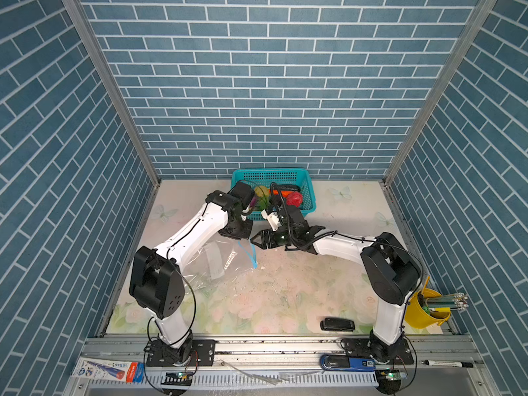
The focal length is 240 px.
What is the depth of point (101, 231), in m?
0.846
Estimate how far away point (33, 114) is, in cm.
59.3
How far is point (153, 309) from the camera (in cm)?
47.5
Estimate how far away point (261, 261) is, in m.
0.956
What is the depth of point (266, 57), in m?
0.826
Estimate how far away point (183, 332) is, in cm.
63.6
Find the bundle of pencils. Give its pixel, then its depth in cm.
(455, 301), 69.4 cm
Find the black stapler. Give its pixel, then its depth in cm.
(340, 323), 78.4 cm
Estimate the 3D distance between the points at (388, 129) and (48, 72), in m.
1.184
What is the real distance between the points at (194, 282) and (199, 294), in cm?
5.0
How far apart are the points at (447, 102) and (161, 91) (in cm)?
105.5
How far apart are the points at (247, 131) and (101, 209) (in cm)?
63.3
